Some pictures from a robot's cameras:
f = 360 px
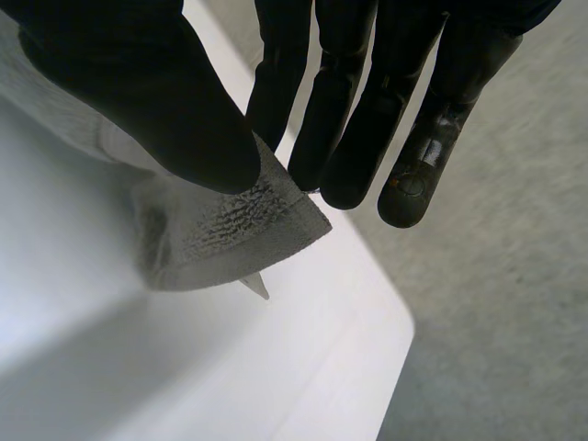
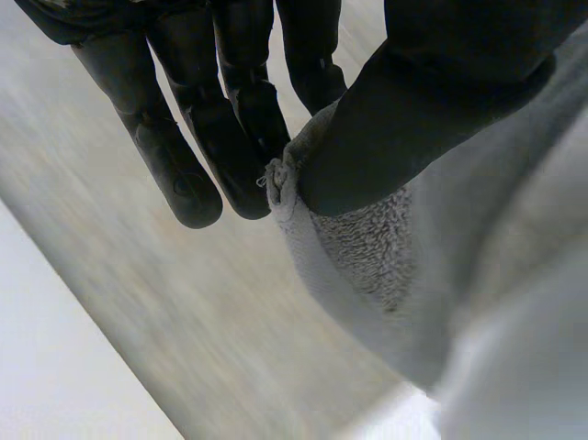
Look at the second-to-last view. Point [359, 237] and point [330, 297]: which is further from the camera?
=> Point [359, 237]
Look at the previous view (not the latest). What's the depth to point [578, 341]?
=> 610 millimetres
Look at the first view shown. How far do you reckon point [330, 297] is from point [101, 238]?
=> 338 millimetres
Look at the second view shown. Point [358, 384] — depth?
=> 543 millimetres
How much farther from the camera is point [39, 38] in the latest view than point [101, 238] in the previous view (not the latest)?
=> 169 millimetres
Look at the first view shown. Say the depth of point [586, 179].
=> 546 millimetres
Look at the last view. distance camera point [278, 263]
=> 548 millimetres
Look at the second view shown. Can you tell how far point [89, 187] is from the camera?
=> 538 millimetres
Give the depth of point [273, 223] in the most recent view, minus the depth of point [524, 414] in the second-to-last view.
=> -139 millimetres
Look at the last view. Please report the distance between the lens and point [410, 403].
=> 512 millimetres
